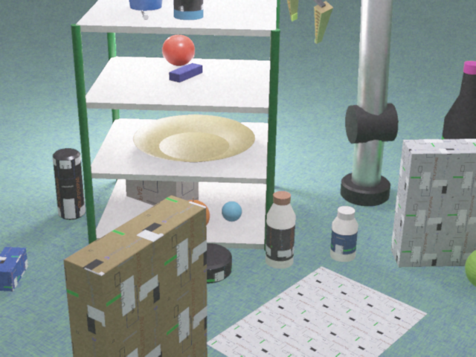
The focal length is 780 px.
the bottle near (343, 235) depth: 1.4m
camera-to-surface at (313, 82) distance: 2.3m
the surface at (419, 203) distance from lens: 1.3m
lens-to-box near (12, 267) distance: 1.3m
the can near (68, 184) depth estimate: 1.5m
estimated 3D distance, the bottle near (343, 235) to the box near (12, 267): 0.6m
